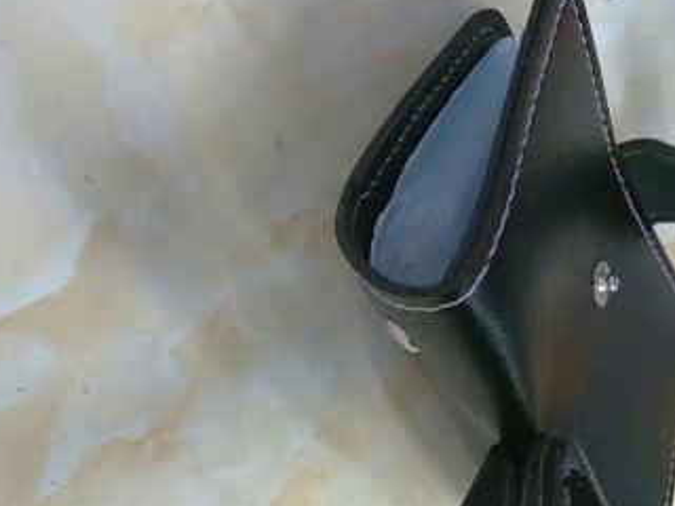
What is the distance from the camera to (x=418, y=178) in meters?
0.139

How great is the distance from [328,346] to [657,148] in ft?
0.257

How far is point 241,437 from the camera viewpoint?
0.562 feet

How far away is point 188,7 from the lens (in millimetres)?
156

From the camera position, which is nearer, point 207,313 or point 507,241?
point 507,241

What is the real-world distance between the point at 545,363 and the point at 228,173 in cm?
6.4

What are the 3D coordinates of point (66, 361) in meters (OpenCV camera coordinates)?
(-0.042, 0.018, 0.156)

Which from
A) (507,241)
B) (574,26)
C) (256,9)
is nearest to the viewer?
(507,241)

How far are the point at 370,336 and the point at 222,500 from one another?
4.1 cm

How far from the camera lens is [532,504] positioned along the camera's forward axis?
10.9 centimetres

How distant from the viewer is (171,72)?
157 millimetres

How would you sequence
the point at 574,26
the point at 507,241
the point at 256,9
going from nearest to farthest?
1. the point at 507,241
2. the point at 574,26
3. the point at 256,9

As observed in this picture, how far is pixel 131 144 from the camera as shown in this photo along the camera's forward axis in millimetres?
156

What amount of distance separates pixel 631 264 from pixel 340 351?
59 millimetres

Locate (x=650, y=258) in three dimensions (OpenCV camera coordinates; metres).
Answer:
(0.064, 0.001, 0.180)

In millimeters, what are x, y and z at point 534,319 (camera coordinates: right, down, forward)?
(28, 9, 128)

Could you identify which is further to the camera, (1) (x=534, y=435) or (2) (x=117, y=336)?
(2) (x=117, y=336)

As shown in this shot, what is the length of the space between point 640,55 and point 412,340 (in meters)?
0.111

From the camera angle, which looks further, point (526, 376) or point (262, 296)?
point (262, 296)

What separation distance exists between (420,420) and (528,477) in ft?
0.218

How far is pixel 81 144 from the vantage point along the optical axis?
0.499 ft

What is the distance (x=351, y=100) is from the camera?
0.562 ft

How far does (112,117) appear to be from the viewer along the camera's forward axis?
0.154 metres
